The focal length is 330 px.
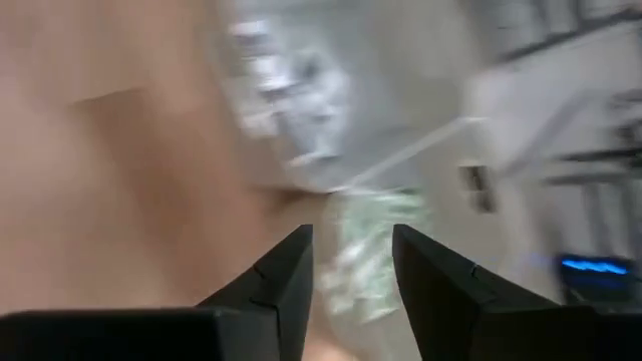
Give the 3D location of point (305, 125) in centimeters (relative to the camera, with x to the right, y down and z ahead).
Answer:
(-1.6, -4.5, 26.1)

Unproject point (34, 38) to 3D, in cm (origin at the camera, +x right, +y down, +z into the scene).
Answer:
(-14.9, -7.3, 16.4)

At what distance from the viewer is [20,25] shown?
162mm

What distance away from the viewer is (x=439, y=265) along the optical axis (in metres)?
0.074

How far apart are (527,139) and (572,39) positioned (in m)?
0.841

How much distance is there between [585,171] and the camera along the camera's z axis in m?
2.498

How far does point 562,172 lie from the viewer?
8.470ft

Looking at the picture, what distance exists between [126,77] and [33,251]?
10.3 centimetres

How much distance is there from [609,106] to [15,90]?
336.2cm

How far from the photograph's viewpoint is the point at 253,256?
226mm

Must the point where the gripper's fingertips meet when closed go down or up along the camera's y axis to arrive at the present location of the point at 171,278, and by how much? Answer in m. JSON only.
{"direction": "down", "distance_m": 0.039}

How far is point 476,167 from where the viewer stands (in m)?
0.315

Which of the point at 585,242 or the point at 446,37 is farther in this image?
the point at 585,242

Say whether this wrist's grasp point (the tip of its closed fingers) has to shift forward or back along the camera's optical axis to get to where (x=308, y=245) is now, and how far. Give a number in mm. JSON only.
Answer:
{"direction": "back", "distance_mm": 20}

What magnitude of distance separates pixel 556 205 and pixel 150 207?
3.161 metres

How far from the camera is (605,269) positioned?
2377 millimetres

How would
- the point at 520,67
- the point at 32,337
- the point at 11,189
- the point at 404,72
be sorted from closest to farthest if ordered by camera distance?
the point at 32,337, the point at 11,189, the point at 404,72, the point at 520,67

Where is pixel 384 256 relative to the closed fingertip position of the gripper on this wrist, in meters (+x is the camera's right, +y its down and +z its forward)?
(0.045, 0.050, 0.191)

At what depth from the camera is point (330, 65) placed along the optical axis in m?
0.286

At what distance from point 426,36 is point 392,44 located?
3.5cm

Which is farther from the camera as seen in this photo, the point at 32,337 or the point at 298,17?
the point at 298,17

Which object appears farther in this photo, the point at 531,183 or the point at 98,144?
the point at 531,183

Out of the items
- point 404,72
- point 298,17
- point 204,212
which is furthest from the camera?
point 404,72

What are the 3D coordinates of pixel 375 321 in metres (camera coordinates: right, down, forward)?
(0.045, 0.123, 0.286)

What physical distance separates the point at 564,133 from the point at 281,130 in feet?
10.234

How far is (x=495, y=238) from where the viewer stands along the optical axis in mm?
306

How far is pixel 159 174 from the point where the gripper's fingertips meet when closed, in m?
0.141
